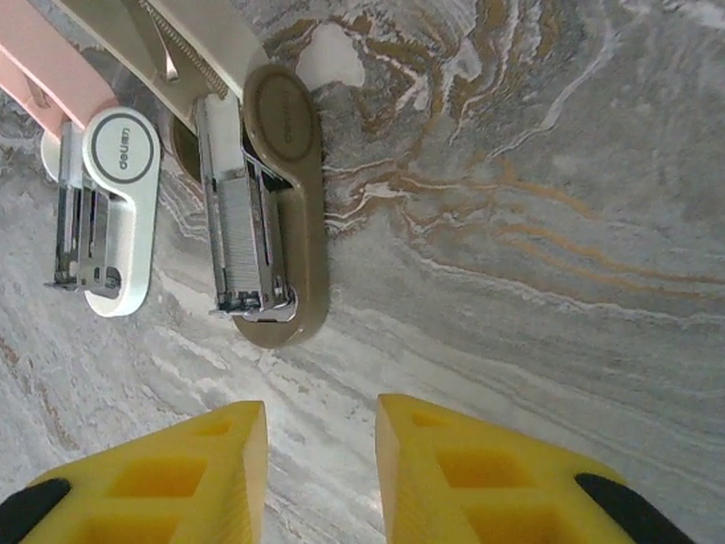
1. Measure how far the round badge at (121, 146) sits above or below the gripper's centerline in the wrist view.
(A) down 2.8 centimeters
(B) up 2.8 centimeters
B
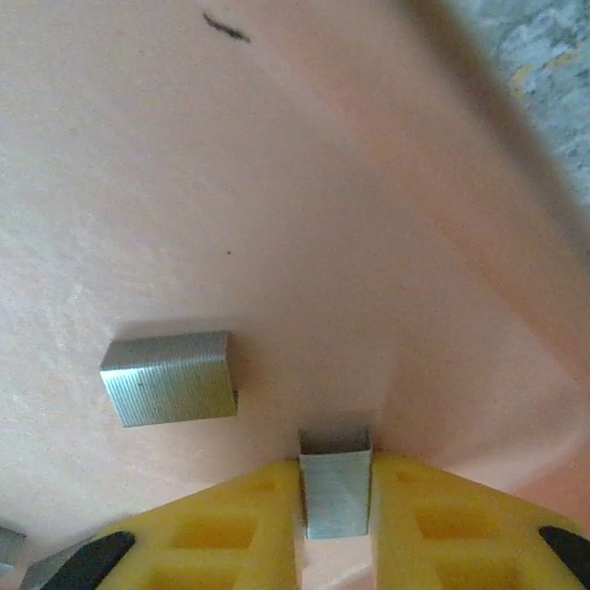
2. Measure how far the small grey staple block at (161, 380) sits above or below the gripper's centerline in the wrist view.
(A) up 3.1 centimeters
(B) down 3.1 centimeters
A
